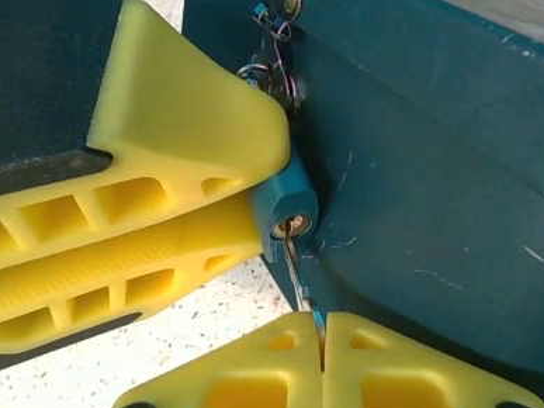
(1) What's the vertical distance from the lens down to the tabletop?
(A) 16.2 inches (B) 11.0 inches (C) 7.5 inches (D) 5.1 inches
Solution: C
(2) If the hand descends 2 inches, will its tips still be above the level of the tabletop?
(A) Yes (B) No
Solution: A
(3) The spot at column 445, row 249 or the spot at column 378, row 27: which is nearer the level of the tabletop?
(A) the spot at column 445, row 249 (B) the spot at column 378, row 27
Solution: A
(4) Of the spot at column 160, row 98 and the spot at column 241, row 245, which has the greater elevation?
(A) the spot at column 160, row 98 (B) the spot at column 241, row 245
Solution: A
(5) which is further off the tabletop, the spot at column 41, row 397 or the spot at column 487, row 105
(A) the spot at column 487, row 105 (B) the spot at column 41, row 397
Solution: A
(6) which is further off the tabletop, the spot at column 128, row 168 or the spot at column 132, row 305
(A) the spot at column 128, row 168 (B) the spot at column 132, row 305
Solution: A
